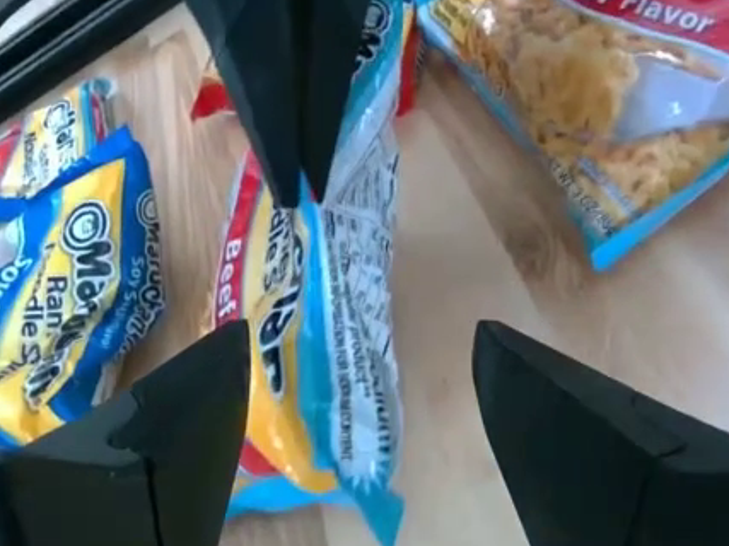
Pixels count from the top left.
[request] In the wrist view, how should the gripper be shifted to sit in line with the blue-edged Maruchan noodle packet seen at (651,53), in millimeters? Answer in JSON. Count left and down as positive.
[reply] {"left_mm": -85, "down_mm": -54}
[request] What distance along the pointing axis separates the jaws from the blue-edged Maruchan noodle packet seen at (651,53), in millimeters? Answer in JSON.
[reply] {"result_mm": 67}
